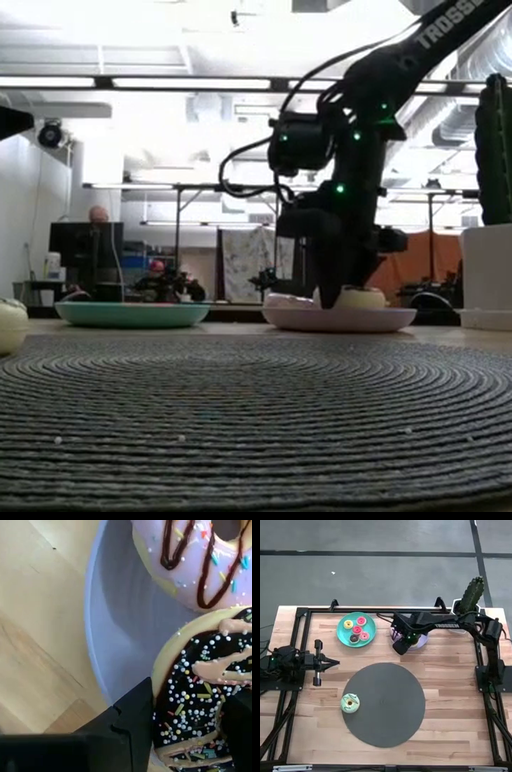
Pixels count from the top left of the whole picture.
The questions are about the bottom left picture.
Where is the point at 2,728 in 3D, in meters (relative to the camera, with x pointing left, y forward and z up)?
(0.078, 0.160, -0.053)

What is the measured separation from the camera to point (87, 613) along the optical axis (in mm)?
117

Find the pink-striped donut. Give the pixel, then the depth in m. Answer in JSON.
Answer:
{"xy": [226, 555], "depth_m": 0.095}

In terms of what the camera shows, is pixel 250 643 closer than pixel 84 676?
Yes

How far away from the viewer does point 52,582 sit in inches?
5.65

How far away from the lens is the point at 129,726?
6.1 centimetres

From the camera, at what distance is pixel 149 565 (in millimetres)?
107

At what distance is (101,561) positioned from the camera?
11.7 cm

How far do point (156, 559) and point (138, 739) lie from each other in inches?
3.01

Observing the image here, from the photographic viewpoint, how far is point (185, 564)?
99 millimetres

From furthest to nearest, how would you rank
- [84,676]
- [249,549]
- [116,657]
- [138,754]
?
[84,676]
[116,657]
[249,549]
[138,754]

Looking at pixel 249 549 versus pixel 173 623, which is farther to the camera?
pixel 173 623

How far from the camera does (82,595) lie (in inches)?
5.58

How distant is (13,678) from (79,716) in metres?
0.047

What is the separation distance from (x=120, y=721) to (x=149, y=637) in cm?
7.5

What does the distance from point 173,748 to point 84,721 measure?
8.2 cm

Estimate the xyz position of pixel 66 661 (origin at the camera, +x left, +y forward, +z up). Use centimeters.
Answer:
(3.6, 15.1, -1.0)

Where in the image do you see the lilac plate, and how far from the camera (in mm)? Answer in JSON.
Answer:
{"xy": [118, 639], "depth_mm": 127}

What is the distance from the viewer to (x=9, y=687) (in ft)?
0.513
